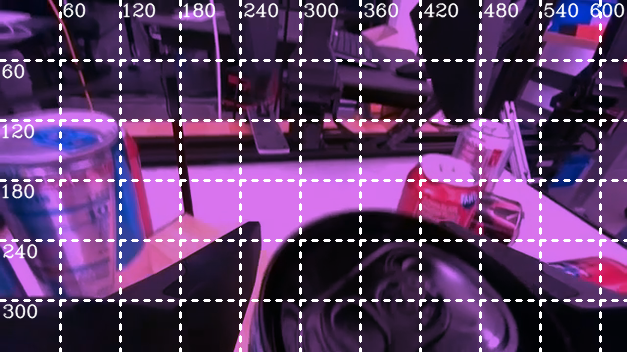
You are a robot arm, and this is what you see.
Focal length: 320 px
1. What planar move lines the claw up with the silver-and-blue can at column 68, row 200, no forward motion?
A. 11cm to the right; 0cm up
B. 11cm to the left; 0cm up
B
